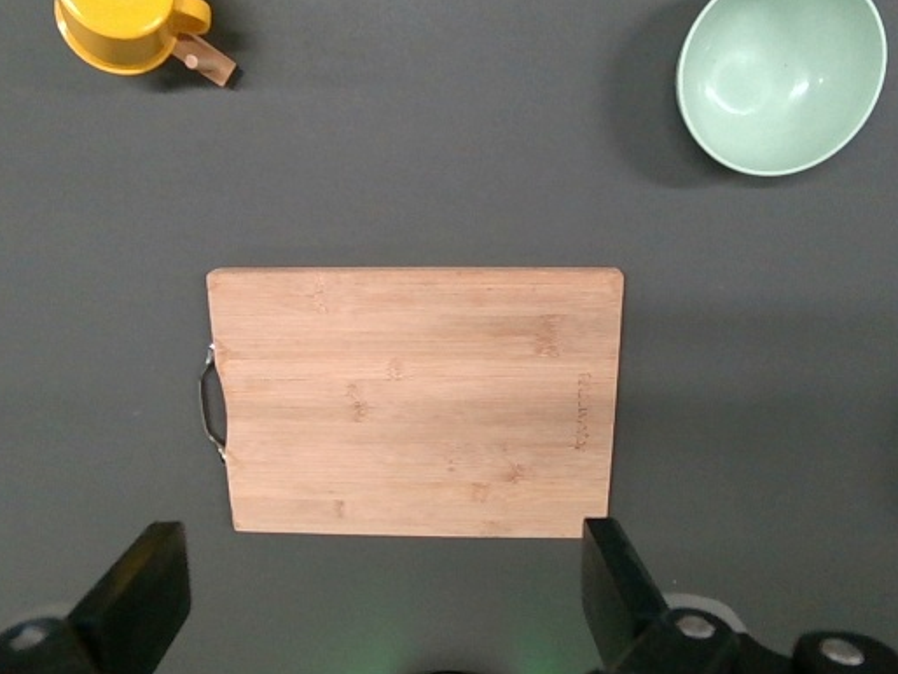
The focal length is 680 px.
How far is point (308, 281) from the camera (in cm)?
53.9
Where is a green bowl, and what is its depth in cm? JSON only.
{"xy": [783, 55], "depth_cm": 48.1}
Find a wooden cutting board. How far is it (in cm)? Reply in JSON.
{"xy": [407, 400], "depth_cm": 56.3}
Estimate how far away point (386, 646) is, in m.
0.645
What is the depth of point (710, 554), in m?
0.603
